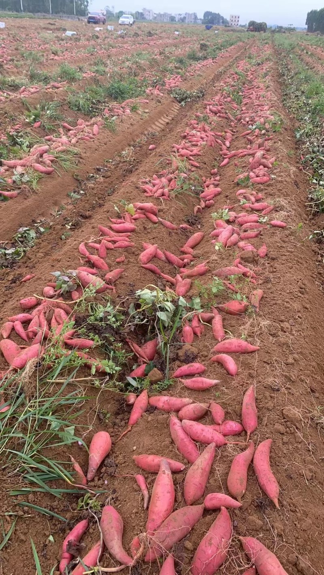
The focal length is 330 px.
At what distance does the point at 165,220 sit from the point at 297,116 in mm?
8031

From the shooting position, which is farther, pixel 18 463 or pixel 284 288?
pixel 284 288

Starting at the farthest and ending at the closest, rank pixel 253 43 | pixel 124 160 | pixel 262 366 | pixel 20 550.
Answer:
pixel 253 43
pixel 124 160
pixel 262 366
pixel 20 550

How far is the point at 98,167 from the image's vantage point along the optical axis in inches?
273

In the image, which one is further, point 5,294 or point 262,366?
point 5,294

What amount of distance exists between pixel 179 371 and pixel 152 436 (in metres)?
0.58

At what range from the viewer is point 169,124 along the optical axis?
970 cm

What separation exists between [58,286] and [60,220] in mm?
2407

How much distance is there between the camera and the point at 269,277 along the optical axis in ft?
12.4

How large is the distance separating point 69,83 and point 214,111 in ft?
16.9

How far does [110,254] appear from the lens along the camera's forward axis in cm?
412

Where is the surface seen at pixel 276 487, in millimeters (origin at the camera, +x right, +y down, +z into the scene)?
(697, 1227, 2014)

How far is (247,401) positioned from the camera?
2447mm

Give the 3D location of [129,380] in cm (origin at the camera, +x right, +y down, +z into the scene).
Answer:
(-27, 79, 280)

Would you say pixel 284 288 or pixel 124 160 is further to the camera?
pixel 124 160

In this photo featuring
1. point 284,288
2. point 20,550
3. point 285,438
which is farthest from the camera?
point 284,288

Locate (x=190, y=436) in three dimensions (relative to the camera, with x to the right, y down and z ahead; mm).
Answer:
(204, 1050, 2316)

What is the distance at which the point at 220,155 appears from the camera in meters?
7.72

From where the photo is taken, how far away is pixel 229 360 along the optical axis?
2783 millimetres

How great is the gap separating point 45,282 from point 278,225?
3165 millimetres

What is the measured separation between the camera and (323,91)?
38.0ft

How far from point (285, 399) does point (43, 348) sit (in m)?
1.97

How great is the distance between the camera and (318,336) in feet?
10.8
